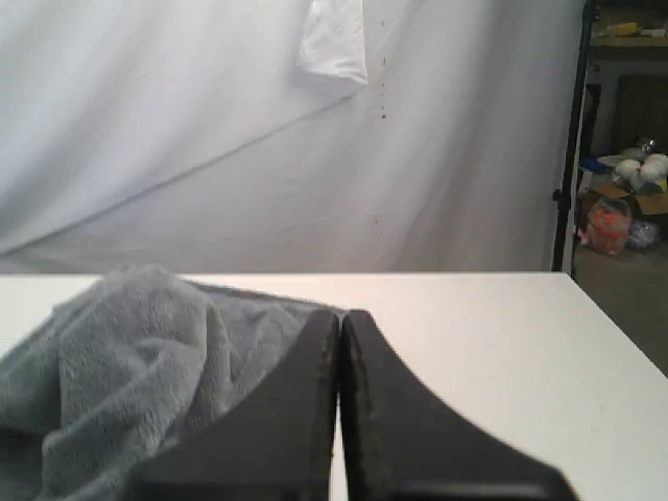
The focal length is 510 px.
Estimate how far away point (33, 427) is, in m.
0.378
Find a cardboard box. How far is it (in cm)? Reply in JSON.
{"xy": [639, 200], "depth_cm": 292.6}
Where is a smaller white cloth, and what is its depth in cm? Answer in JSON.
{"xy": [335, 37], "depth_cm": 107.7}
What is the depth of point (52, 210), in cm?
119.5
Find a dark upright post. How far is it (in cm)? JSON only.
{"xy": [572, 136], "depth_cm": 120.3}
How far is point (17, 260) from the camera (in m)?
1.230
